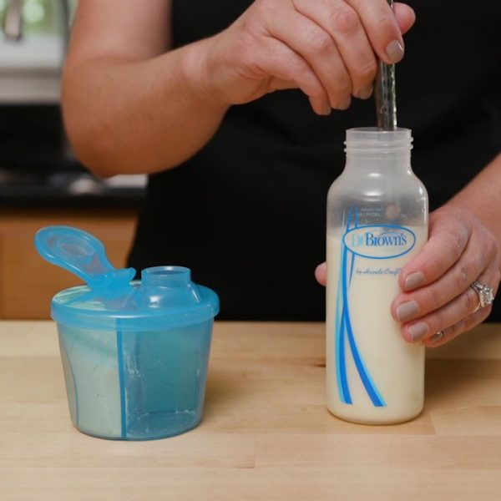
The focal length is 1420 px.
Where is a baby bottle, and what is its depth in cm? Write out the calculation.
Pixel: (371, 280)
Edges: (369, 423), (377, 130)
Apparent span = sqrt((377 - 369)^2 + (423 - 130)^2) = 293 px
Physical span: about 16.4 cm
Depth = focal length * physical span / apparent span = 1420 * 16.4 / 293 = 79.5 cm
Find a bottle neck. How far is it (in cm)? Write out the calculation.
Pixel: (378, 150)
Edges: (345, 149), (410, 152)
Apparent span = sqrt((410 - 345)^2 + (152 - 149)^2) = 65 px
Physical span: about 3.6 cm
Depth = focal length * physical span / apparent span = 1420 * 3.6 / 65 = 78.6 cm
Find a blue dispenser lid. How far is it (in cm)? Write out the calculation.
Pixel: (118, 288)
Edges: (35, 245), (210, 318)
Apparent span = sqrt((210 - 35)^2 + (318 - 245)^2) = 190 px
Physical span: about 10.6 cm
Depth = focal length * physical span / apparent span = 1420 * 10.6 / 190 = 79.2 cm
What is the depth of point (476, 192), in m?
0.912
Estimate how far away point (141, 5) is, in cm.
110.6
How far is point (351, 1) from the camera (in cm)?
79.2
